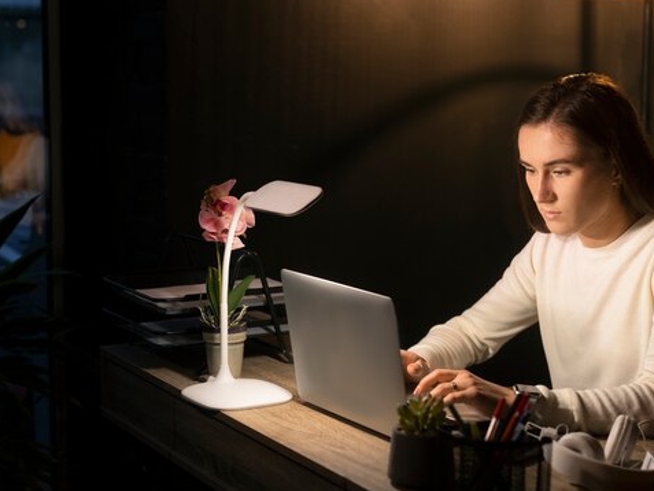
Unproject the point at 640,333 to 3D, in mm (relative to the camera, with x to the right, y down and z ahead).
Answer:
(608, 171, 2269)

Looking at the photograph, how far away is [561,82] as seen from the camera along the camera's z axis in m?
2.25

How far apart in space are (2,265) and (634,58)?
197 centimetres

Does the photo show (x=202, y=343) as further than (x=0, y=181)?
No

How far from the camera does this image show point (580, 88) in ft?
7.29

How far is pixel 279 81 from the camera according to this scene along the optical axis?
308 centimetres

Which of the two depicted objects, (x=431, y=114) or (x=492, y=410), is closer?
(x=492, y=410)

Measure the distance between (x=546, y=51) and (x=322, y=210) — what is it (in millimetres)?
875

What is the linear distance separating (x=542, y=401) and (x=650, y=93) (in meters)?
1.69

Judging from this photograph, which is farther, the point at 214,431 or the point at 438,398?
the point at 214,431

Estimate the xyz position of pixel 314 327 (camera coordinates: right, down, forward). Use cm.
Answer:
(-2, 14, 202)

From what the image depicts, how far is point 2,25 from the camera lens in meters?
3.33

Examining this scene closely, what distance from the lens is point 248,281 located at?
244 centimetres

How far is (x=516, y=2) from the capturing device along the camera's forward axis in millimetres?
3424

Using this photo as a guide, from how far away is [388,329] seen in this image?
5.96 feet

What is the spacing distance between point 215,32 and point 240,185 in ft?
1.29

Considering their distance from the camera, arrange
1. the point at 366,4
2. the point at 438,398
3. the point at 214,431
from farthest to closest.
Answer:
1. the point at 366,4
2. the point at 214,431
3. the point at 438,398

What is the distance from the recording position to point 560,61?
350cm

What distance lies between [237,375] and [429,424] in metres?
0.73

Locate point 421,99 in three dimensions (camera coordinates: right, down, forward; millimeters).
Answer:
(264, -408, 3298)

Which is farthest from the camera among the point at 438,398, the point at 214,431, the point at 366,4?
the point at 366,4

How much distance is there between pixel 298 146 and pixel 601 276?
106 centimetres

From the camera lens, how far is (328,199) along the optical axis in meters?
3.17
